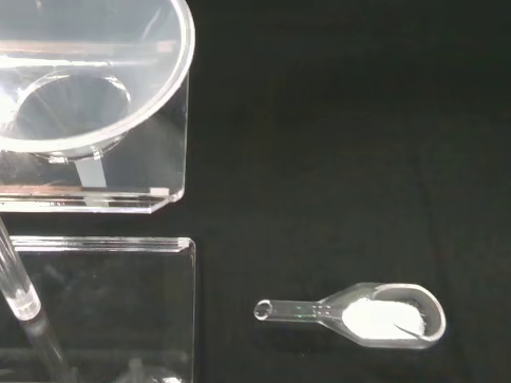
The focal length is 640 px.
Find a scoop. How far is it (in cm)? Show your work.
Location: (376, 314)
Endpoints: (253, 311), (445, 317)
Span in pixels = √((445 − 253)² + (317 − 311)²) = 192 px
True span ≈ 10.7 cm
Depth = focal length × true span ÷ span in pixels = 640 × 10.7 ÷ 192 = 35.7 cm
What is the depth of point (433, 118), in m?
0.477
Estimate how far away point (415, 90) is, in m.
0.494
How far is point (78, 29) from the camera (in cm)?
25.0
